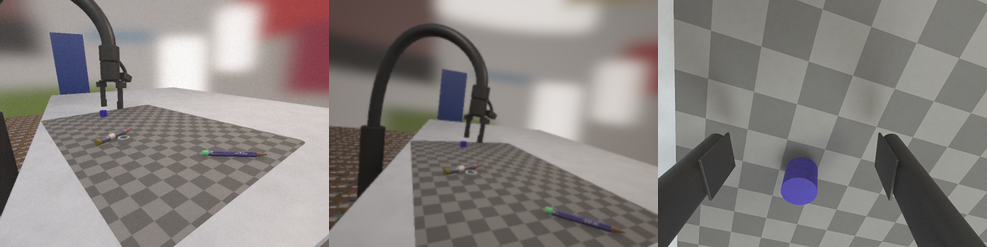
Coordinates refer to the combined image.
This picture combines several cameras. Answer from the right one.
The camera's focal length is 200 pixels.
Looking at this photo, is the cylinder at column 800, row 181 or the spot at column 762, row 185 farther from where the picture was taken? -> the spot at column 762, row 185
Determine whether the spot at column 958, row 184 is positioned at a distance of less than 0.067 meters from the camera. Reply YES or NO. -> NO
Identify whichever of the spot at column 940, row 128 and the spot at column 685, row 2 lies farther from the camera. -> the spot at column 940, row 128
